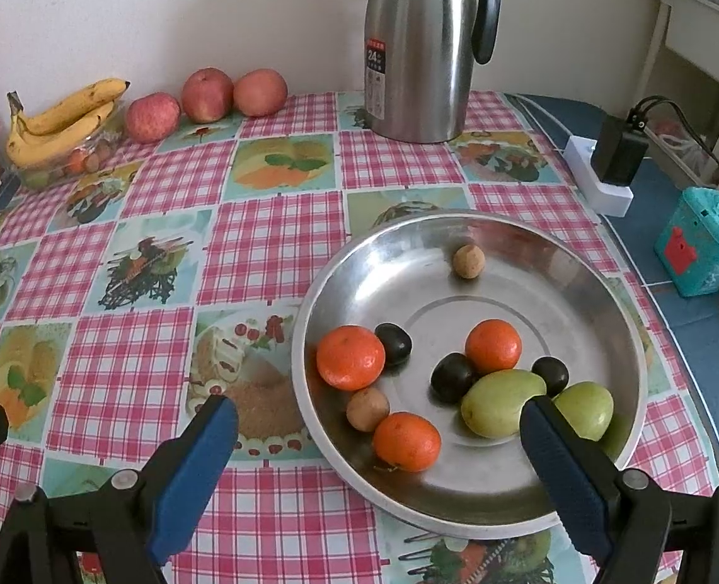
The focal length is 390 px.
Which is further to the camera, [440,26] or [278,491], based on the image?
[440,26]

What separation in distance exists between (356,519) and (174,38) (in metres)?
0.599

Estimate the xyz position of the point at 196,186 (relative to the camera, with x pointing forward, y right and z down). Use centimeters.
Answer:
(37.9, -17.5, -11.3)

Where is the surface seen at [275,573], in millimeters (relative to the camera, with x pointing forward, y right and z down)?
(169, -48, 155)

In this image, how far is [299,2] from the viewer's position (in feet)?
1.344

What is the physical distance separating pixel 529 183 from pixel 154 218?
394 mm

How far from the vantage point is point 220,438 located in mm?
96

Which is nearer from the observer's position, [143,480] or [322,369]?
[143,480]

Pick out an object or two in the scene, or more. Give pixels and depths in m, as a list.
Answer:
- steel dish [580,269]: 0.263 m
- steel thermos jug [426,31]: 0.326 m

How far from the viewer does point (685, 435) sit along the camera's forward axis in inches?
7.76

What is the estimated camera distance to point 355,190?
365 millimetres

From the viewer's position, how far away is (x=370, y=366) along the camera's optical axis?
0.217 metres

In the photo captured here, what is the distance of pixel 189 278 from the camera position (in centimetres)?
30.4

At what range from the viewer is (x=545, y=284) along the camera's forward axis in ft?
0.923

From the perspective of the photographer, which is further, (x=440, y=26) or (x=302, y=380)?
(x=440, y=26)

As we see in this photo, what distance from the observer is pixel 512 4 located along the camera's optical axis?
41.5 centimetres

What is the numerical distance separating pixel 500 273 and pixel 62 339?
38.1 centimetres

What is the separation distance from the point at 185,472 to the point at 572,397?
21.0 cm
